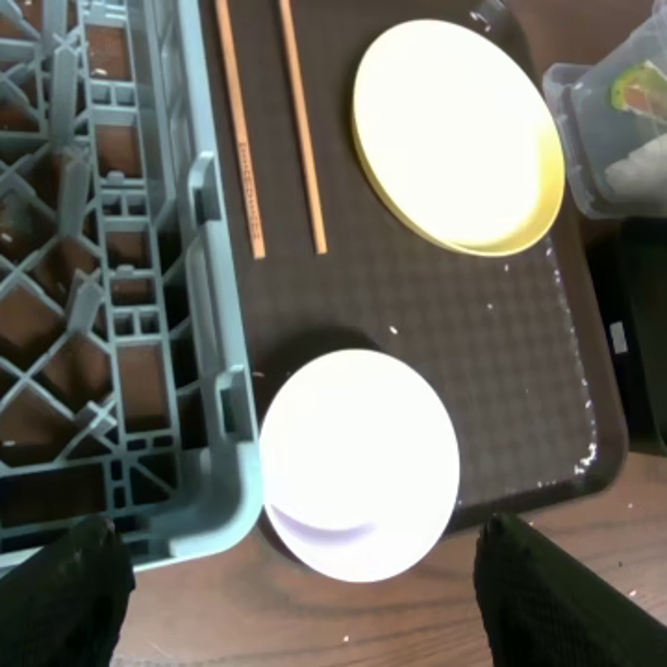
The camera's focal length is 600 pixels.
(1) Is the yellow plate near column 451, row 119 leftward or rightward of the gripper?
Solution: For the yellow plate, it's right.
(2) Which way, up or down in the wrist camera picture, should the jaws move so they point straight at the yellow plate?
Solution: Move the hand up.
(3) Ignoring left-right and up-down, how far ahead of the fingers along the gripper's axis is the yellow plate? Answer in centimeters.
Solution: That'd be 40.1 centimetres.
